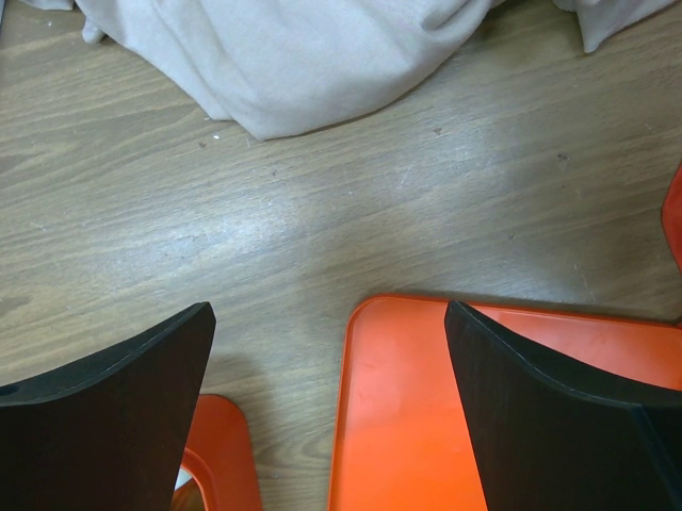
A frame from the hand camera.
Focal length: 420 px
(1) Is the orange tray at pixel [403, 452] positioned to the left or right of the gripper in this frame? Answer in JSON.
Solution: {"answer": "right"}
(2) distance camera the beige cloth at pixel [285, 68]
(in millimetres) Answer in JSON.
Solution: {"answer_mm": 192}
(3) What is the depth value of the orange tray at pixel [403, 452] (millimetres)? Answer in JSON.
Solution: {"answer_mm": 242}
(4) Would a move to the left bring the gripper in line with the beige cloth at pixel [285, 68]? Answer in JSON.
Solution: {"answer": true}
